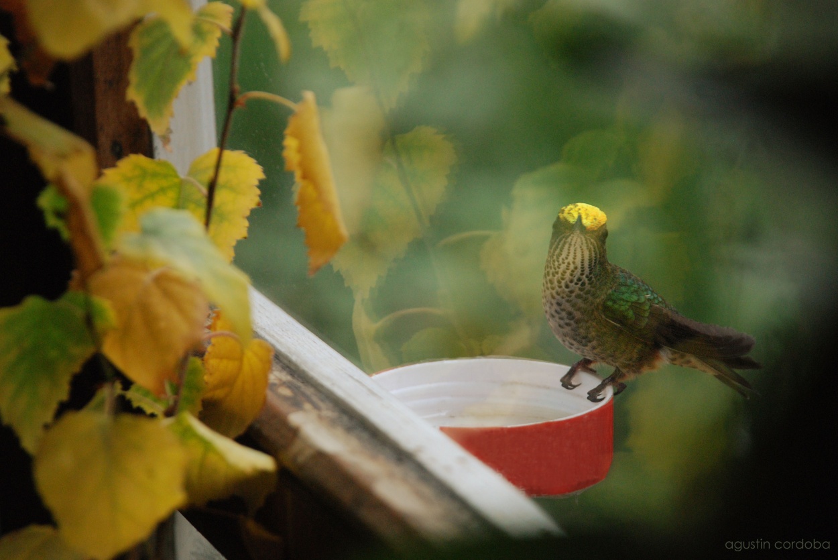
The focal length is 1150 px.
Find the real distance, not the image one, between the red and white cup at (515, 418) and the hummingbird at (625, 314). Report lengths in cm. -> 6.4
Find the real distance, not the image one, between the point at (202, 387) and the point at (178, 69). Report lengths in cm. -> 8.2
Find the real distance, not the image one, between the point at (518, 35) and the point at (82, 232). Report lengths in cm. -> 27.0
